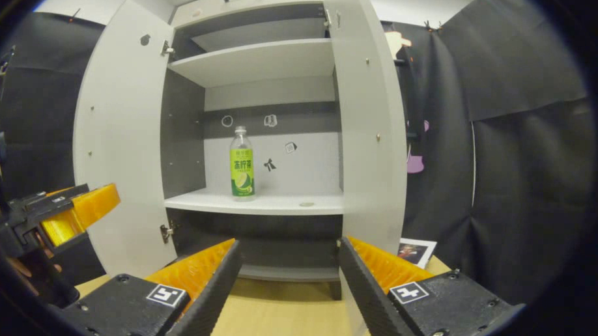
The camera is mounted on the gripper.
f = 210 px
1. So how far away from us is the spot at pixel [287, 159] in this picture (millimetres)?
approximately 672 mm
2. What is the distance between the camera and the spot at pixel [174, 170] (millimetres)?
approximately 525 mm
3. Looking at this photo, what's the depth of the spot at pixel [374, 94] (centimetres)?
approximately 19.1 cm
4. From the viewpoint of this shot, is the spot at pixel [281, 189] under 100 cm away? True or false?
true
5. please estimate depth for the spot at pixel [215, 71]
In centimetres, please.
approximately 54.6 cm
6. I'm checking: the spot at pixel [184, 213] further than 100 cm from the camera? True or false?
false
